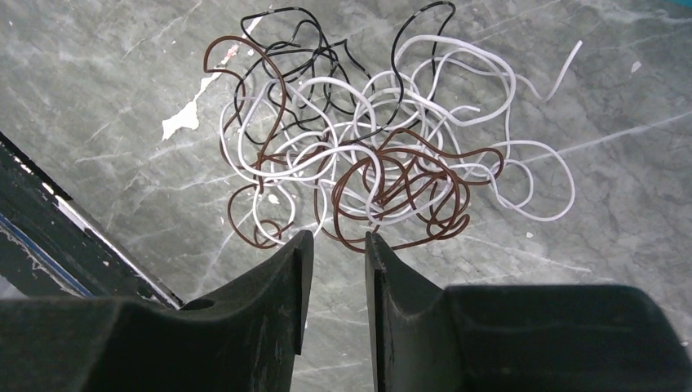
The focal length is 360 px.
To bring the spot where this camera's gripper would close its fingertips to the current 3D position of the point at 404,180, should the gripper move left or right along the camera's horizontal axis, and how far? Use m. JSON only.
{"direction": "right", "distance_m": 0.038}

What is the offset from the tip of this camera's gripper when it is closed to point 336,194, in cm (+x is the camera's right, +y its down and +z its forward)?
(-0.5, -1.8, 8.7)

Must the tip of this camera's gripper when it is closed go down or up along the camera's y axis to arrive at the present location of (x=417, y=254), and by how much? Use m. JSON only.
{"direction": "down", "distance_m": 0.023}

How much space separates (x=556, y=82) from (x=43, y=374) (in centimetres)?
22.9

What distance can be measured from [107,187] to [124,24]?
12.2cm

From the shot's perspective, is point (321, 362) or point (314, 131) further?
point (321, 362)

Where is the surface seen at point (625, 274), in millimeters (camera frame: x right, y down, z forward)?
(175, 52, 225)

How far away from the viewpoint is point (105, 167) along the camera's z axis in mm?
266

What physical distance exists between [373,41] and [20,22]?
0.240m

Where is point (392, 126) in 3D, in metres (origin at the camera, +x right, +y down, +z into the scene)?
(0.023, -0.037, 0.198)

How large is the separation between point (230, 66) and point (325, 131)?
0.239 ft

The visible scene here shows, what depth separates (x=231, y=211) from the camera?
260mm

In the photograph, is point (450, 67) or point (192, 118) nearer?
point (450, 67)

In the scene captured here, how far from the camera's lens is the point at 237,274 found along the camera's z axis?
0.279 metres

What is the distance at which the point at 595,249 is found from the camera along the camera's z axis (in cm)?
22.2

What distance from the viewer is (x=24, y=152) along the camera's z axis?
10.82 inches

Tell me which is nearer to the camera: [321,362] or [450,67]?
[450,67]

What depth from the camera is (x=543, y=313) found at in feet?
0.108

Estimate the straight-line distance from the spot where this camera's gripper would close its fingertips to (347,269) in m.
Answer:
0.116

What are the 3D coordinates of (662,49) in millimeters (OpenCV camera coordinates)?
(160, -75, 181)

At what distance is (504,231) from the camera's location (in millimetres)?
229

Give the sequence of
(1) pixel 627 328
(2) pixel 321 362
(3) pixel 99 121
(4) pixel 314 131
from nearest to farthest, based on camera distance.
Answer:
(1) pixel 627 328 < (4) pixel 314 131 < (3) pixel 99 121 < (2) pixel 321 362

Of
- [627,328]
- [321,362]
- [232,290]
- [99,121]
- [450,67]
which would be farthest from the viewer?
[321,362]

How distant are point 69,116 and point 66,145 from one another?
24 mm

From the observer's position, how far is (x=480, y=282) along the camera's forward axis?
0.801 feet

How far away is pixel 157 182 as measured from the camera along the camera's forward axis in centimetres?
26.2

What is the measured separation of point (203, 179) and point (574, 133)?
0.242 meters
